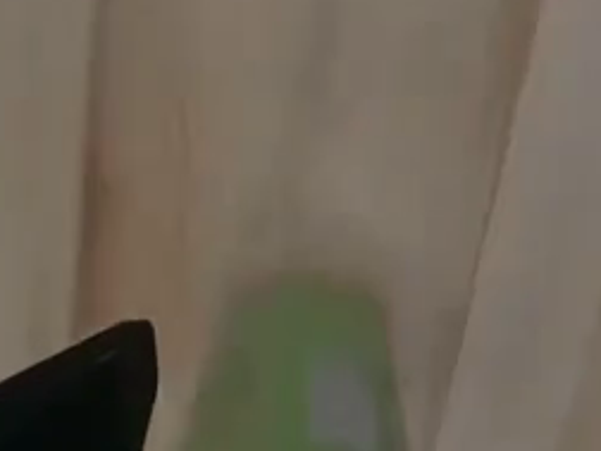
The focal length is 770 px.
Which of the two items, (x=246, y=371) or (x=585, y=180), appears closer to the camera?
(x=246, y=371)

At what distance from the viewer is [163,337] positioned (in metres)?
0.280

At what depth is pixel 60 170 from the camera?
265 millimetres

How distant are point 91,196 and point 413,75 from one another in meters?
0.116

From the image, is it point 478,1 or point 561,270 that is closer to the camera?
point 478,1

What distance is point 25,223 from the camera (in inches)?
10.61

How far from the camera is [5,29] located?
25.3 centimetres

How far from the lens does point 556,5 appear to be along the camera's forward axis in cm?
24.7

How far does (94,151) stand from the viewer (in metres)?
0.263

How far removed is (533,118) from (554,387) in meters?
0.102

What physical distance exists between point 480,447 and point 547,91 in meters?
0.135

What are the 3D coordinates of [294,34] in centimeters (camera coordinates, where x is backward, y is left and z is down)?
(-25.1, 0.2, -6.2)

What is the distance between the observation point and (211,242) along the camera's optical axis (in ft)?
0.886

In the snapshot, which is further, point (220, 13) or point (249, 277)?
point (249, 277)

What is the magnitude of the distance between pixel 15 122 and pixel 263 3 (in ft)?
0.297

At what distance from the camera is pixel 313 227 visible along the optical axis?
0.268 m

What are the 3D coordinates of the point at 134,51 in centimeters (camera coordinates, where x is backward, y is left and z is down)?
(-25.4, 5.3, -5.6)

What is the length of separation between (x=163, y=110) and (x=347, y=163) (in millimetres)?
63

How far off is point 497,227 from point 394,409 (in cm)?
7.3

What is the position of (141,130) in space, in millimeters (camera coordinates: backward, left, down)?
(-261, 52, -32)

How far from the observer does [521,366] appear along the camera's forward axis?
0.280 m
